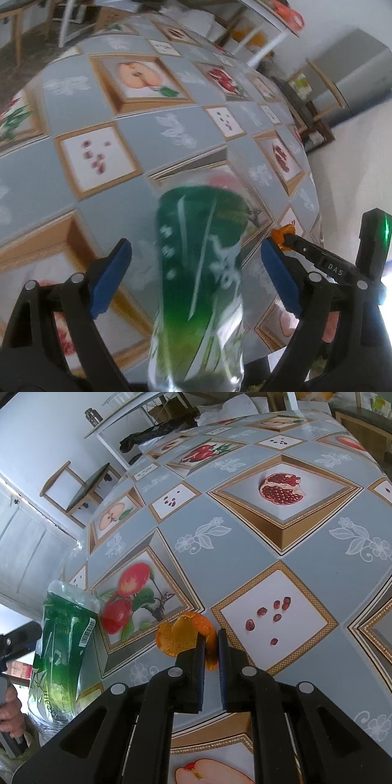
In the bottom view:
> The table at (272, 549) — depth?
13.9 cm
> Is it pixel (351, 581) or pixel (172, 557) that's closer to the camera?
Pixel (351, 581)
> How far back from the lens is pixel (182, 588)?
16.2 cm
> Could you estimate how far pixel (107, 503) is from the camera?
36.1 cm
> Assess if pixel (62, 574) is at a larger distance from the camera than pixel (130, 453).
Nope
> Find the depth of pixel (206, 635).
11.1 cm
